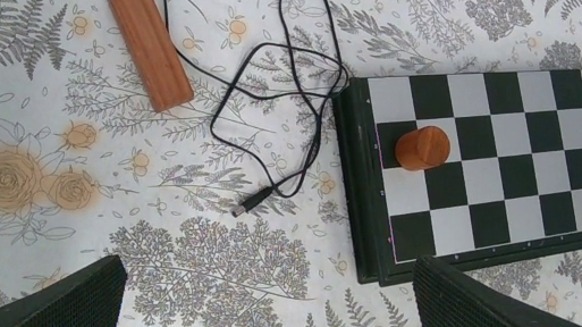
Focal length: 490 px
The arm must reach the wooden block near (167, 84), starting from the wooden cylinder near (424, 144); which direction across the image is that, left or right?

left

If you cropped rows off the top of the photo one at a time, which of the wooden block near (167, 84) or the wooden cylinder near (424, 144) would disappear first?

the wooden block

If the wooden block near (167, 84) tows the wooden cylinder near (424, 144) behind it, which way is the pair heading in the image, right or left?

left

